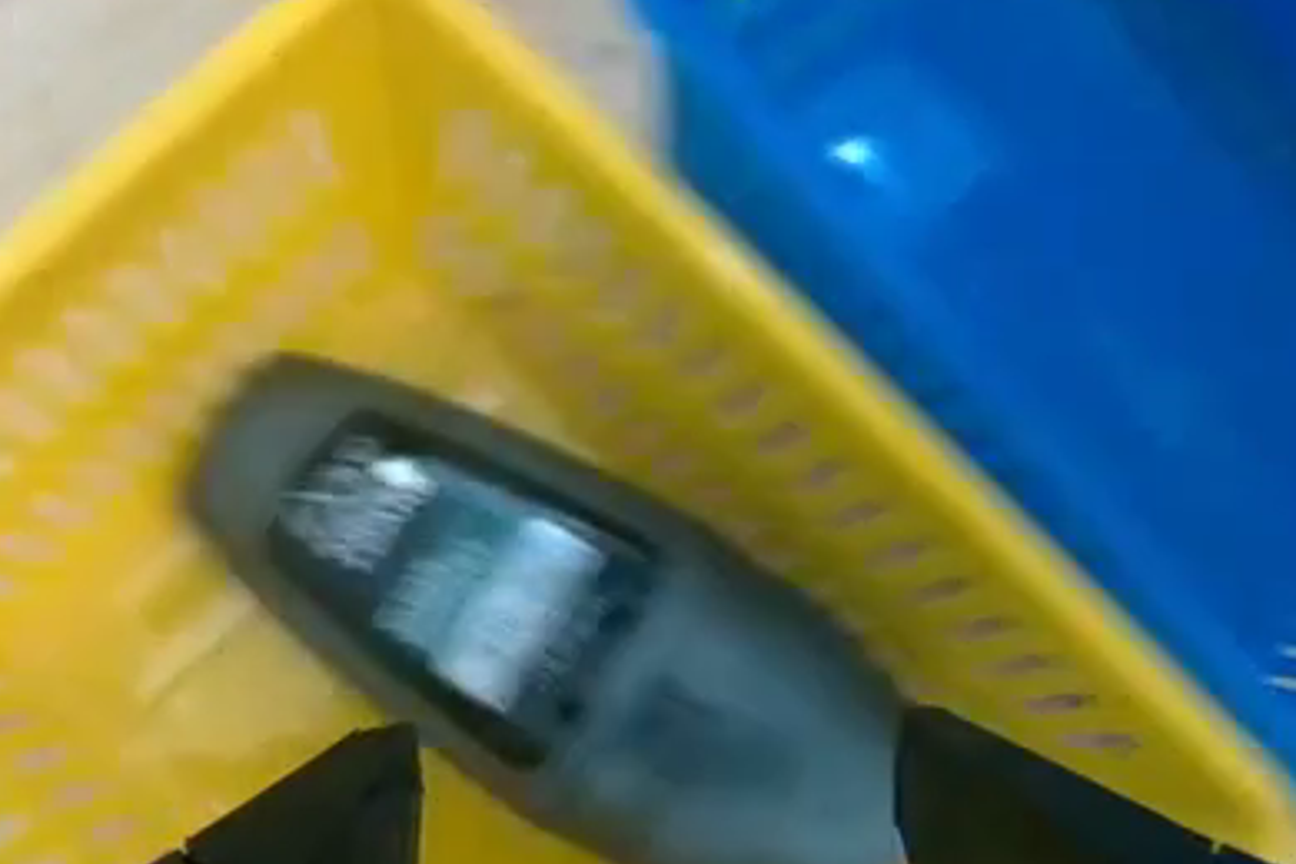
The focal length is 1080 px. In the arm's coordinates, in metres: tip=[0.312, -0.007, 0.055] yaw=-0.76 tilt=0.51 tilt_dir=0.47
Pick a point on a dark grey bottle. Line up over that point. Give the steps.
Dark grey bottle: at (546, 666)
Where the gripper would land: (607, 740)
Gap right in the picture: about -0.007 m
Gap up in the picture: about 0.009 m
Picture right, in the arm's axes = (cos(yaw), sin(yaw)) = (cos(-0.76), sin(-0.76)) = (0.725, -0.689)
Picture up, in the arm's axes = (-sin(yaw), cos(yaw)) = (0.689, 0.725)
Move = gap right * picture right + gap up * picture up = -0.007 * (0.725, -0.689) + 0.009 * (0.689, 0.725) = (0.001, 0.011) m
Target = tip + move = (0.312, -0.007) + (0.001, 0.011) = (0.313, 0.004) m
Distance to move = sqrt(0.001^2 + 0.011^2) = 0.011 m
Lined up already (within 0.02 m)? 0.011 < 0.02, so yes
